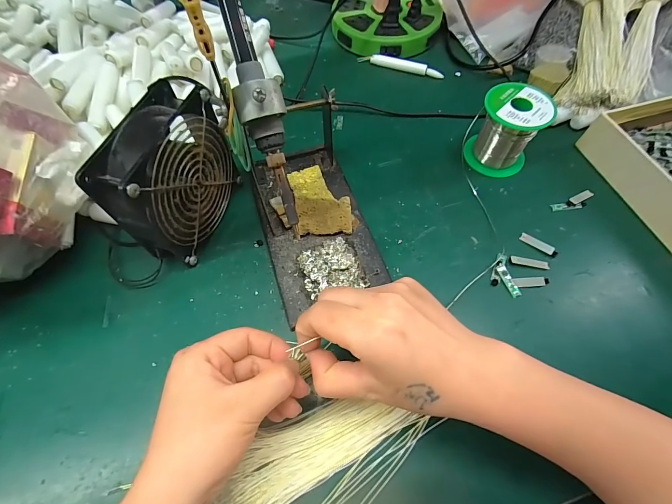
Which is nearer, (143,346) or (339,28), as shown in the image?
(143,346)

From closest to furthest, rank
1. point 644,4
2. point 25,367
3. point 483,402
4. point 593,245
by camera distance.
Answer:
1. point 483,402
2. point 25,367
3. point 593,245
4. point 644,4

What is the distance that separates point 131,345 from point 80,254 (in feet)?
0.36

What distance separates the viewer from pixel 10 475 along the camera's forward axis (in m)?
0.24

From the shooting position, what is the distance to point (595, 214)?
338mm

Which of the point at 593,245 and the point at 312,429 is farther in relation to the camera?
the point at 593,245

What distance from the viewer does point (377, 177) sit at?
370 millimetres

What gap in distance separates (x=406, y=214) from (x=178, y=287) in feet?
0.78

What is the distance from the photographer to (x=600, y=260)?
32.0cm

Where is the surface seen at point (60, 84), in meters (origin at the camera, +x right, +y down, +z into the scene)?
(-0.286, -0.174, 0.340)

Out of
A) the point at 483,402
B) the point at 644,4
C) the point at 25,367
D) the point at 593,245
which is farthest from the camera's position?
the point at 644,4

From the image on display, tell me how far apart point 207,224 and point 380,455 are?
0.825 ft

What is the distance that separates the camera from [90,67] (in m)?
0.35

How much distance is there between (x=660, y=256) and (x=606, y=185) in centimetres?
8.8

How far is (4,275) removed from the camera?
0.27 meters

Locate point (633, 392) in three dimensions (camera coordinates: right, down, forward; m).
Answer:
(0.242, 0.114, 0.266)

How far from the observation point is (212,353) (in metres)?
0.20

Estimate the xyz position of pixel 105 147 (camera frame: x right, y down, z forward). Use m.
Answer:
(-0.165, -0.075, 0.234)

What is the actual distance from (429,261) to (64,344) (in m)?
0.34

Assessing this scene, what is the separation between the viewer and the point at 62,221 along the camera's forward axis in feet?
0.93

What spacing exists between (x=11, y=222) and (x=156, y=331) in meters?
0.13

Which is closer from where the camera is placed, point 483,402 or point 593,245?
point 483,402

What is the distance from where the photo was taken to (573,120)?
1.272 feet
